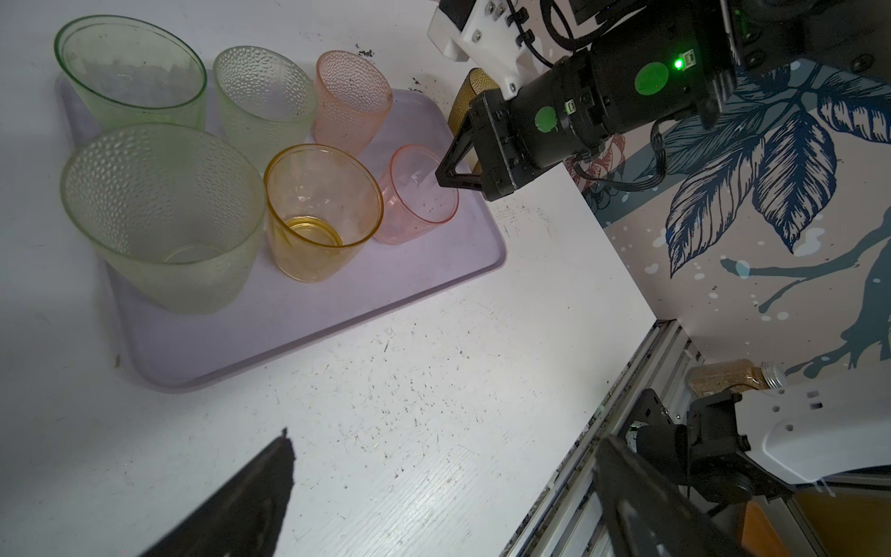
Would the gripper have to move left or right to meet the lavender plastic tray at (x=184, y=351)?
left

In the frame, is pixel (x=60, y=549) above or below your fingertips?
below

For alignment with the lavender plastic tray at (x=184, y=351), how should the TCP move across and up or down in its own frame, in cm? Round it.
left by 19 cm, down by 6 cm

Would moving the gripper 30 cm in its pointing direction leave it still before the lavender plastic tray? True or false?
false

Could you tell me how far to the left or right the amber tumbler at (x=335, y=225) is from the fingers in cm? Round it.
left by 10 cm

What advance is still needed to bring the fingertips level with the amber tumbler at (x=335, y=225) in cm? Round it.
approx. 24 cm

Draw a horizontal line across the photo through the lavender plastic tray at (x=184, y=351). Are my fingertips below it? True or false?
true

